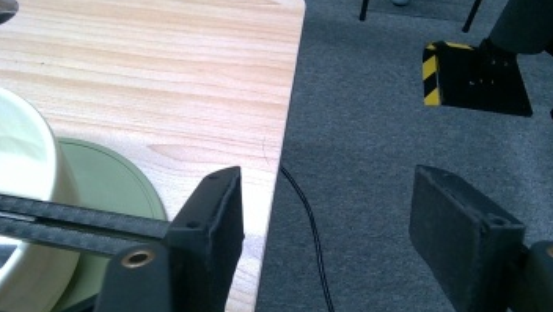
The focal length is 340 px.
Q: For the spot at pixel (102, 113) and the spot at pixel (344, 303), which is farther from the camera?
A: the spot at pixel (344, 303)
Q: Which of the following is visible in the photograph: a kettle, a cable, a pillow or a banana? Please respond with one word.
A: Cable
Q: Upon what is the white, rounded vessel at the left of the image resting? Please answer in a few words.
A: A green round mat
Q: Which of the spot at pixel (192, 141) and the spot at pixel (487, 65) is at the front, depth-wise?
A: the spot at pixel (192, 141)
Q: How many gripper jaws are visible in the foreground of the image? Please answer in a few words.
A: Two gripper jaws
Q: If I'm looking through this camera, how far away is the point at (60, 226) in cm?
A: roughly 10.7 cm
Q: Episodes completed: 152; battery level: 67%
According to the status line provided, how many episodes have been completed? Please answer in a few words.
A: 152 episodes
